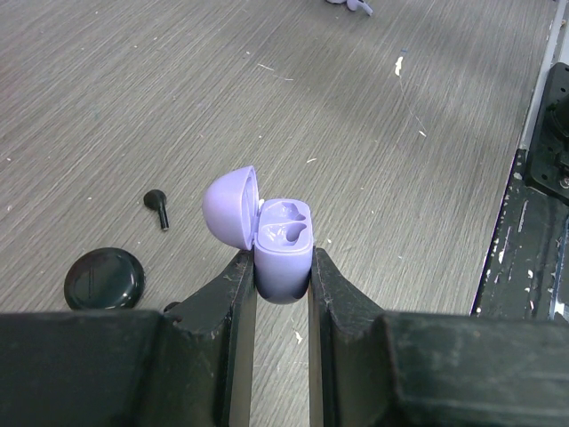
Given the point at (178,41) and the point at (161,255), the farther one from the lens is the point at (178,41).
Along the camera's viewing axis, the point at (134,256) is 0.239 metres out.
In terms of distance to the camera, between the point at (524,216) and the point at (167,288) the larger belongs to the point at (524,216).
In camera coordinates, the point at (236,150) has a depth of 0.302 metres.
